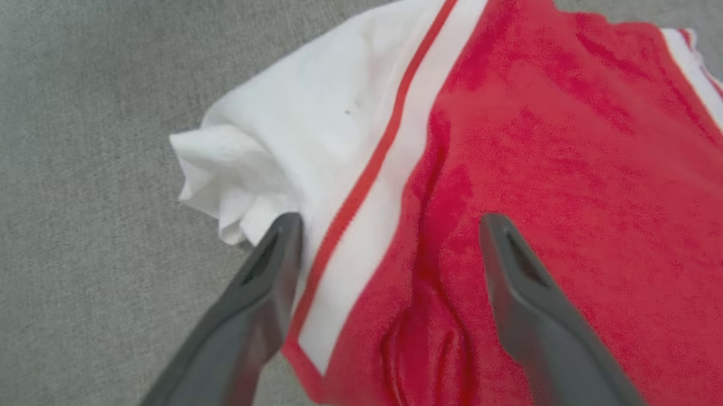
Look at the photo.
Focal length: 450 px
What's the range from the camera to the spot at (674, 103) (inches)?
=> Roughly 5.9 in from the viewpoint.
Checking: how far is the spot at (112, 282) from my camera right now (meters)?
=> I'd say 0.163 m.
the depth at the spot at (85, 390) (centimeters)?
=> Close to 15.6 cm.
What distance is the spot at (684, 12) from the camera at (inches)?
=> 6.5 in or so.
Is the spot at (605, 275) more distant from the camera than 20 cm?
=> no
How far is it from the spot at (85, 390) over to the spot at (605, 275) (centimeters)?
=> My estimate is 17.6 cm.
